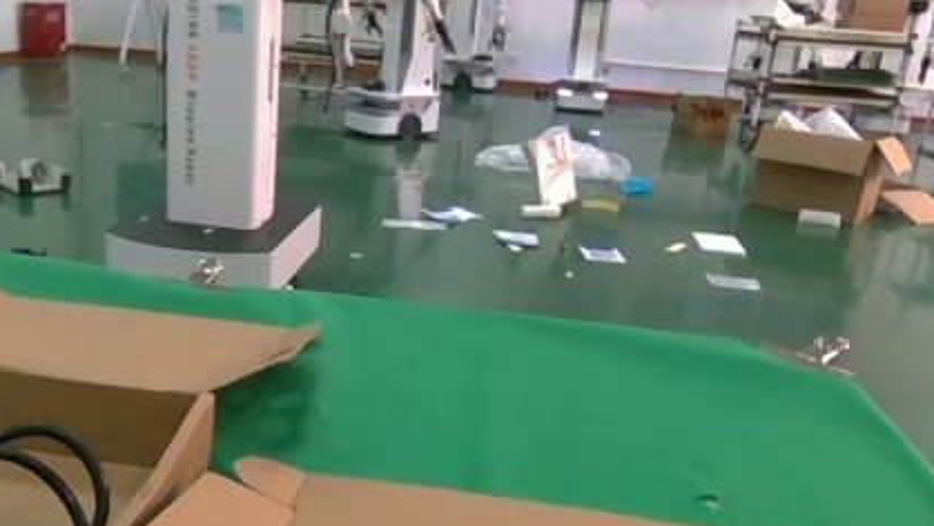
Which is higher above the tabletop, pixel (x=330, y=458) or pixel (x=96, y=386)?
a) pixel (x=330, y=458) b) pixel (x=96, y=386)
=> b) pixel (x=96, y=386)
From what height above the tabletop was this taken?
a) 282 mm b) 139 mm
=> a) 282 mm
